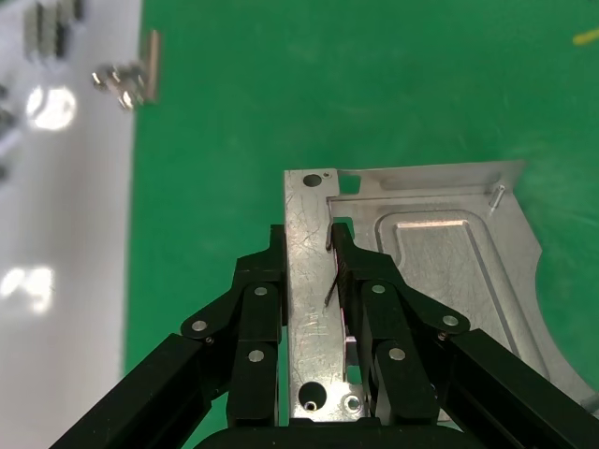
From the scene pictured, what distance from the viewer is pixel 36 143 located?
17.15 inches

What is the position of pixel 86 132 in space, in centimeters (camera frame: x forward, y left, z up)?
(41.6, 22.3, 9.6)

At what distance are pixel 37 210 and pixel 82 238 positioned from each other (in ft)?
0.243

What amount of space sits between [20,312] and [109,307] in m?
0.095

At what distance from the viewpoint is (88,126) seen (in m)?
0.418

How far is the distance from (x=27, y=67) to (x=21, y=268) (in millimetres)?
286

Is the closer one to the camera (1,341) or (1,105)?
(1,341)

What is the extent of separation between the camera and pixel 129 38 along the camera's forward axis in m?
0.462

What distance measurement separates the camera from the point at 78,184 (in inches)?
15.33

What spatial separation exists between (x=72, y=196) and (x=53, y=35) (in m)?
0.248

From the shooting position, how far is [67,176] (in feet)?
1.306

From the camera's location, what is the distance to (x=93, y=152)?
1.312 ft

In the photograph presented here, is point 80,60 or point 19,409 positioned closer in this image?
point 19,409

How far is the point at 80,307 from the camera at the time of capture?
336 millimetres

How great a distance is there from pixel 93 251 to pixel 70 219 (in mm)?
49

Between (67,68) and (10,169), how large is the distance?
5.45 inches

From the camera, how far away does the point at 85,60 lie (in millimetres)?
468

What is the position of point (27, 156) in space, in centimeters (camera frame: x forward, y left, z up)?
(43.0, 29.8, 7.4)

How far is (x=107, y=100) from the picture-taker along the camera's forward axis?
1.398 feet

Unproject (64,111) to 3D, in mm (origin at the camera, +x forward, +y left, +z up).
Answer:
(441, 262, 126)
